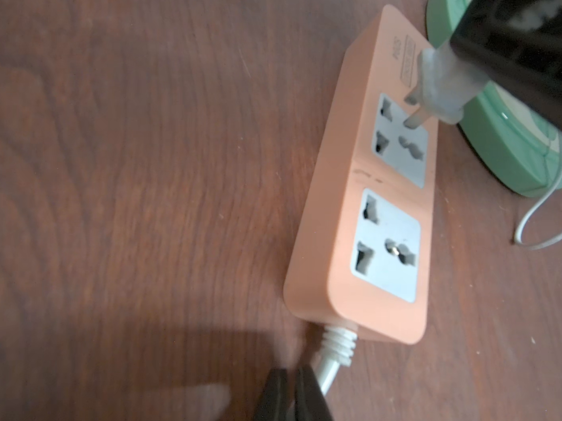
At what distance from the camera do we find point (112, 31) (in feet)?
0.329

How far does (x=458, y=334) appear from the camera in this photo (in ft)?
0.489

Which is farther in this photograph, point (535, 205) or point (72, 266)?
point (535, 205)

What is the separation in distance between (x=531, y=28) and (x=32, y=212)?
0.507ft

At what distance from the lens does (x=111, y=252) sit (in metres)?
0.084

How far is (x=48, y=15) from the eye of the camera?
3.64 inches

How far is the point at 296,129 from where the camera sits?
128 millimetres

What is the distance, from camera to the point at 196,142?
0.342 ft

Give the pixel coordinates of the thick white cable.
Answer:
(331,362)

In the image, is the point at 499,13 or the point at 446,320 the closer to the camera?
the point at 499,13

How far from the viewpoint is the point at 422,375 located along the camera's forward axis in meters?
0.130

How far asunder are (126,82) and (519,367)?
269 millimetres

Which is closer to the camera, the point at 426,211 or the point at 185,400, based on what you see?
the point at 185,400

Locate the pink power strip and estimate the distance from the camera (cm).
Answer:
[335,209], 9.5 cm

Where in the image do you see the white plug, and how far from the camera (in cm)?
[438, 89], 9.8 cm

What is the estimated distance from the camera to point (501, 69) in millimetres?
73

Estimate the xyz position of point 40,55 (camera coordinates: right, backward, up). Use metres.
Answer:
(-0.074, -0.089, 0.045)

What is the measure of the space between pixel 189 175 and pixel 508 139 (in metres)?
0.229

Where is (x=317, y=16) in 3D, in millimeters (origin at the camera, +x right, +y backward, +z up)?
(21, -153, 102)

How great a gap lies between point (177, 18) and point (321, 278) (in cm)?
11.1
